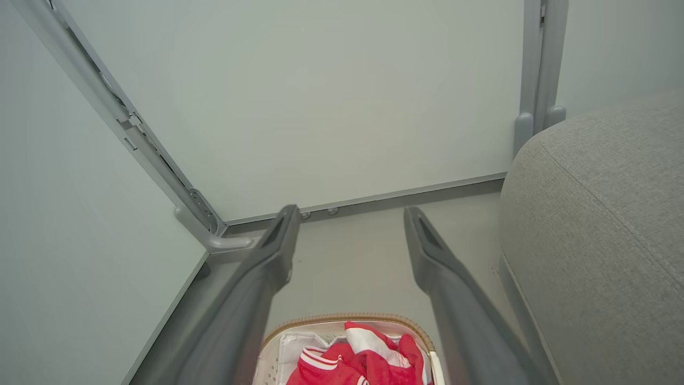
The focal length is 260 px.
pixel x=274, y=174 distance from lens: 721 mm
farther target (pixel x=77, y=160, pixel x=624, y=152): pixel x=77, y=160
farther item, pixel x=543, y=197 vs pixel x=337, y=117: pixel x=337, y=117
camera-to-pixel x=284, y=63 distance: 551 mm
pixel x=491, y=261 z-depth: 542 mm
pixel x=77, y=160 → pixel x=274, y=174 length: 408 mm
